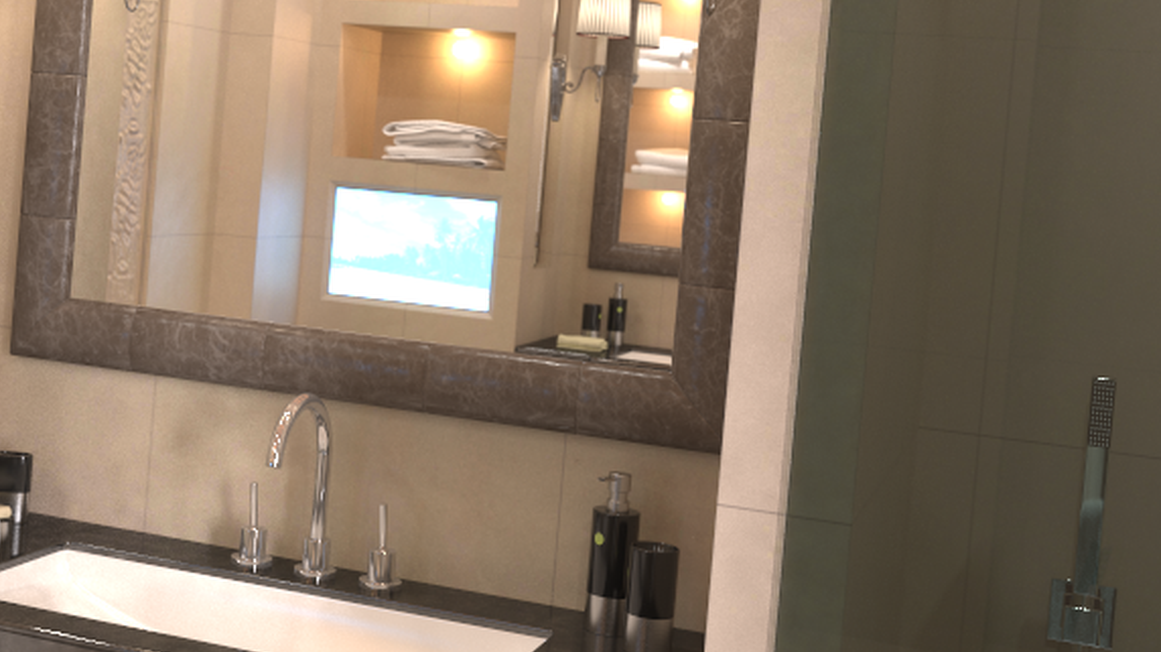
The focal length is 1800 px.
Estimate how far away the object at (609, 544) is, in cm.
237.8
